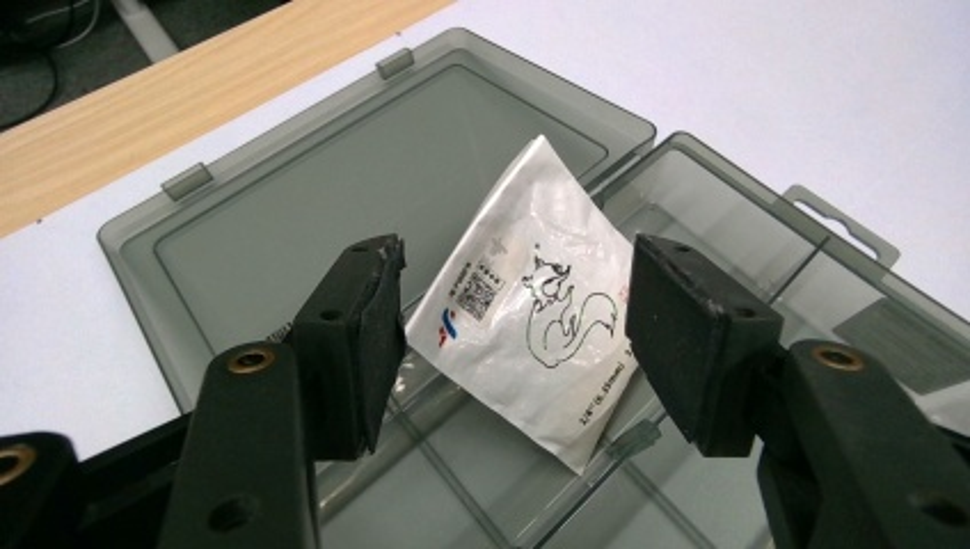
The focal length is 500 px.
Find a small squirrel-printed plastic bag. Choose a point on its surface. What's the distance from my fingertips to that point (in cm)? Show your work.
Where the fingertips would meet: pixel (529, 283), depth ≈ 11.2 cm
Small squirrel-printed plastic bag: pixel (515, 323), depth ≈ 15.5 cm
Forward = object depth − fingertip depth = 15.5 − 11.2 = 4.3 cm
Right of the fingertips ≈ 0.0 cm
Down from the fingertips ≈ 1.3 cm
Total distance = √(forward² + right² + down²) = √(4.3² + 0.0² + 1.3²) = 4.5 cm
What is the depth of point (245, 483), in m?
0.053
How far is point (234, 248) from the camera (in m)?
0.206
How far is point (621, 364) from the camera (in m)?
0.170
